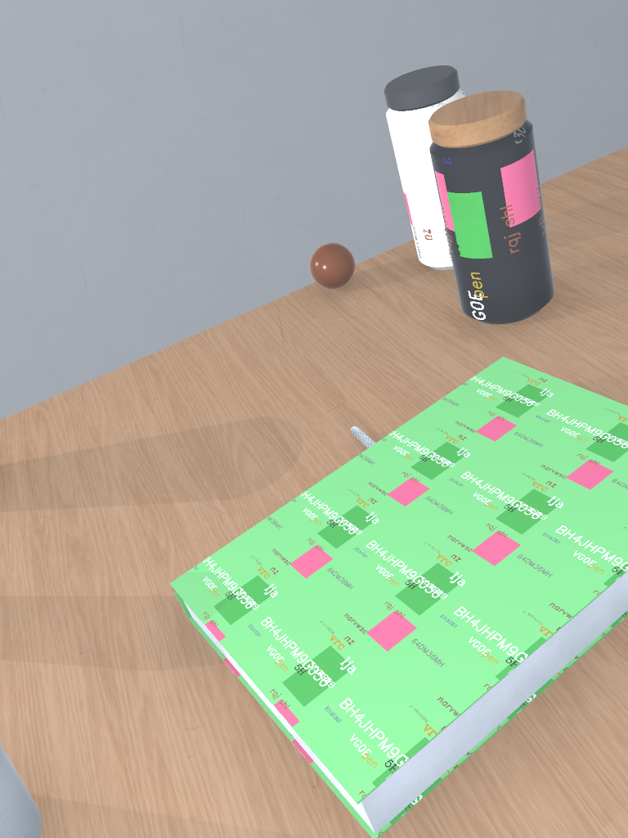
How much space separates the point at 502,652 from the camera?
353 millimetres

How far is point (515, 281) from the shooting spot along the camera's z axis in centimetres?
58.7

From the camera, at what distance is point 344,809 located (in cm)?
34.7

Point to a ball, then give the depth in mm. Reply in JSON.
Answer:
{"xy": [332, 265], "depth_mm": 709}

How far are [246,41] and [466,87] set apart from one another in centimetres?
28.1

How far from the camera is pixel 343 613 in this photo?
1.294ft

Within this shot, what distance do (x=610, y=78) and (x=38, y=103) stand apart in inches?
27.98

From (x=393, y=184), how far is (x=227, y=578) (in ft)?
2.395

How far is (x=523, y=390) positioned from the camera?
19.47 inches

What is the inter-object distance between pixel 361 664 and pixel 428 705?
37 millimetres

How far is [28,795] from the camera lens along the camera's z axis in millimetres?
376

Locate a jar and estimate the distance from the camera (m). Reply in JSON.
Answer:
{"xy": [492, 205], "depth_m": 0.556}

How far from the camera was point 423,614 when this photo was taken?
38.0cm

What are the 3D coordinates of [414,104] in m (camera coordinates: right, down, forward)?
(0.075, -0.234, 0.626)

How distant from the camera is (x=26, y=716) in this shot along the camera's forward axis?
1.430ft

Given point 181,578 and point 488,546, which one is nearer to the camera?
point 488,546

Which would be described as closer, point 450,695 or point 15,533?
point 450,695

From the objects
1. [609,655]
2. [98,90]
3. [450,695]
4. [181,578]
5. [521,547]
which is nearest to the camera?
[450,695]

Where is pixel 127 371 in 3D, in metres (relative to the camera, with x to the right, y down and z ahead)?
(-0.159, -0.040, 0.719)
